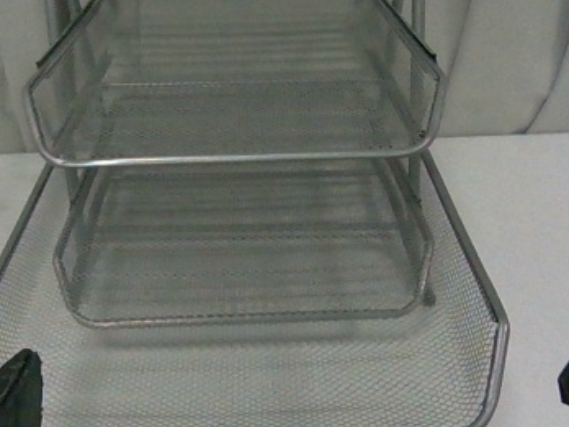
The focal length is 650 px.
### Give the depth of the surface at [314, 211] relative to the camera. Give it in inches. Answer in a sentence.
The surface at [314, 211] is at a depth of 24.6 inches.

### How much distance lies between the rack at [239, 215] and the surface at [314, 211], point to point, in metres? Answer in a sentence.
The vector from the rack at [239, 215] to the surface at [314, 211] has a length of 0.072 metres.

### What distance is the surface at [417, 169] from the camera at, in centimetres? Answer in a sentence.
The z-distance from the camera to the surface at [417, 169] is 45.8 centimetres.

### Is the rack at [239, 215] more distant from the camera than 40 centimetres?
yes

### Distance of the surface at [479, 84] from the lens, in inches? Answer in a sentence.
The camera is separated from the surface at [479, 84] by 28.7 inches.

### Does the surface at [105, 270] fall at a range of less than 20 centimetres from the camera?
no

